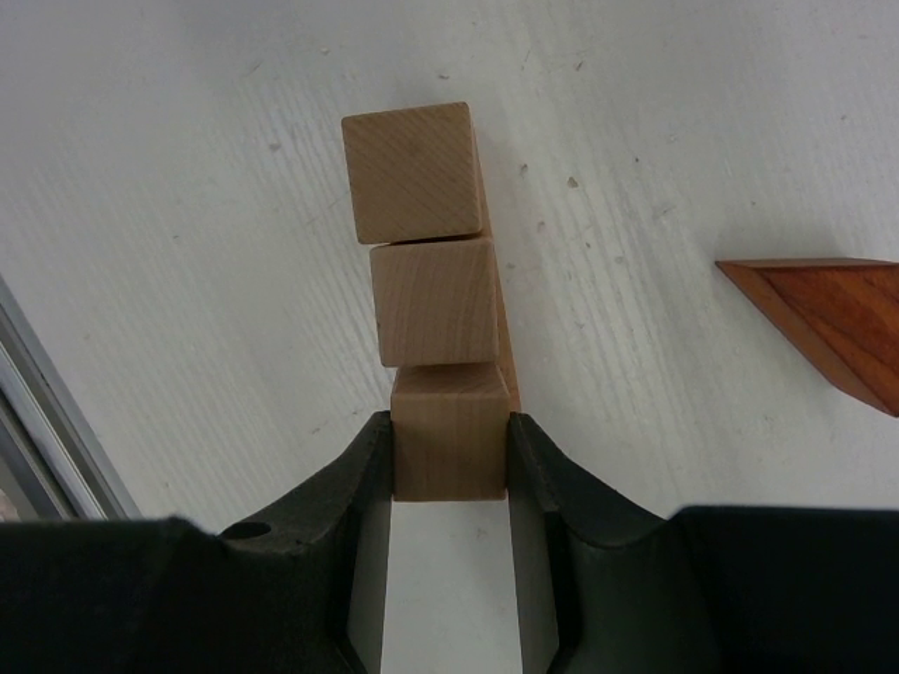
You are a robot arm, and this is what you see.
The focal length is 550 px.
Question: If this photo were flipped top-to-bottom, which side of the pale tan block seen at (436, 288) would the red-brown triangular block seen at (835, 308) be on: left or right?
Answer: right

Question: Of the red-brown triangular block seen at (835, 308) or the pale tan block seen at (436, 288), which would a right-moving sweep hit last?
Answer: the red-brown triangular block

